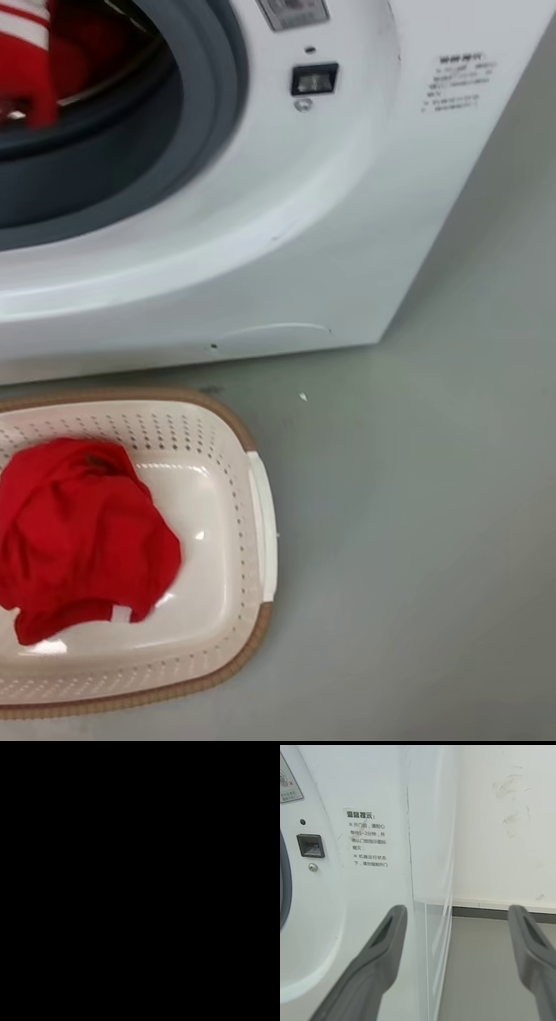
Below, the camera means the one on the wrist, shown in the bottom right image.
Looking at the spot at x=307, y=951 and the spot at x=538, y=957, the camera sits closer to the spot at x=538, y=957.
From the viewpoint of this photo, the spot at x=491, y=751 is 28 inches away.
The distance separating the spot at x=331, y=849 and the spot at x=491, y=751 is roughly 25 inches.
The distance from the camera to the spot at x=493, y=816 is 31 inches.
